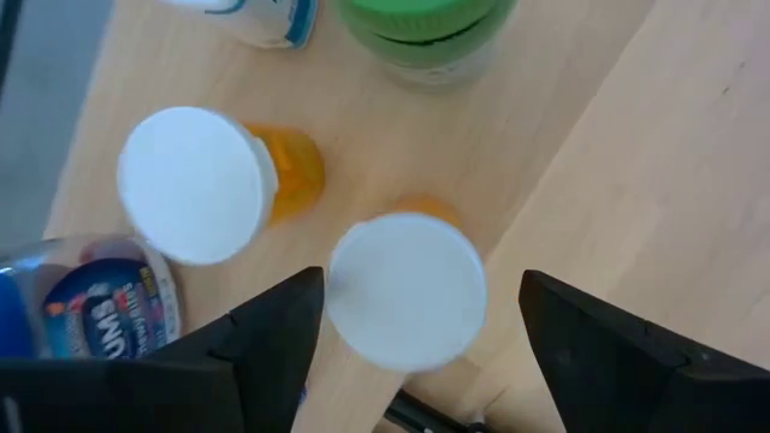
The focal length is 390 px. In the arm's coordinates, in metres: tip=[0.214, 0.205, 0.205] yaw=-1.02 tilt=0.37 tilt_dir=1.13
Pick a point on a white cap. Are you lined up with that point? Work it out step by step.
White cap: pixel (407, 289)
Going straight down, the gripper lands at: (424, 287)
Error right in the image ≈ -0.004 m
Error up in the image ≈ 0.000 m
Image right, in the arm's axes = (cos(yaw), sin(yaw)) = (cos(-1.02), sin(-1.02)) = (0.523, -0.852)
Image up, in the arm's axes = (-sin(yaw), cos(yaw)) = (0.852, 0.523)
Move = error right * image right + error up * image up = -0.004 * (0.523, -0.852) + 0.000 * (0.852, 0.523) = (-0.002, 0.003) m
Target = tip + move = (0.214, 0.205) + (-0.002, 0.003) = (0.212, 0.208) m
Length of the move = sqrt((-0.002)^2 + 0.003^2) = 0.004 m
Lined up (within 0.02 m)? 0.004 < 0.02, so yes
